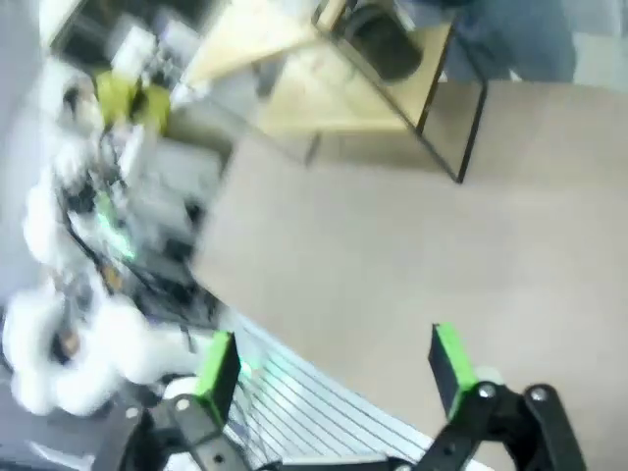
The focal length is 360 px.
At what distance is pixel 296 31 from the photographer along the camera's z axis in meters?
0.339

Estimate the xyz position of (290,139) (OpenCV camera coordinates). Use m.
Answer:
(-0.061, -0.271, 0.915)

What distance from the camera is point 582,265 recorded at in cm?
35.5

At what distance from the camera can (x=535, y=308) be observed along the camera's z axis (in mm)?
388

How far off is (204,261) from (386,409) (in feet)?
2.444

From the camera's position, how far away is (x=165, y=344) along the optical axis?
31.06 inches

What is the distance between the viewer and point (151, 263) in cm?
210.9

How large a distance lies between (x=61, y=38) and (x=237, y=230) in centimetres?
511.8

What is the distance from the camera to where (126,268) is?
6.497 feet

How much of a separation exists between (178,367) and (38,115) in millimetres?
5311

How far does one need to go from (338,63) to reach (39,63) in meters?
5.591

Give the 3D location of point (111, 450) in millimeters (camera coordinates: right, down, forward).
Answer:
(-55, 57, 73)

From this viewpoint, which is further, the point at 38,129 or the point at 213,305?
the point at 38,129

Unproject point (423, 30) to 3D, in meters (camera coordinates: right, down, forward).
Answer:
(0.168, -0.323, 0.457)

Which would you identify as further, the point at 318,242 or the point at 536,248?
the point at 318,242

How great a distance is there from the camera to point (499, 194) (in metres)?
0.471

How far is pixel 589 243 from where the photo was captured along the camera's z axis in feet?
1.163

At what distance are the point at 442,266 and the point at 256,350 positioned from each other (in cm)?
63.8

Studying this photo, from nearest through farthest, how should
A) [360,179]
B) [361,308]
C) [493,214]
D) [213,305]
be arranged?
1. [493,214]
2. [361,308]
3. [360,179]
4. [213,305]

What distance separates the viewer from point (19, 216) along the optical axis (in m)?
3.941

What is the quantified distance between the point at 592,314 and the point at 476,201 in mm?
244

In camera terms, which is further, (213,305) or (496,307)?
(213,305)

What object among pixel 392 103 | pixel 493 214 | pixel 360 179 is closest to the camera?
pixel 392 103
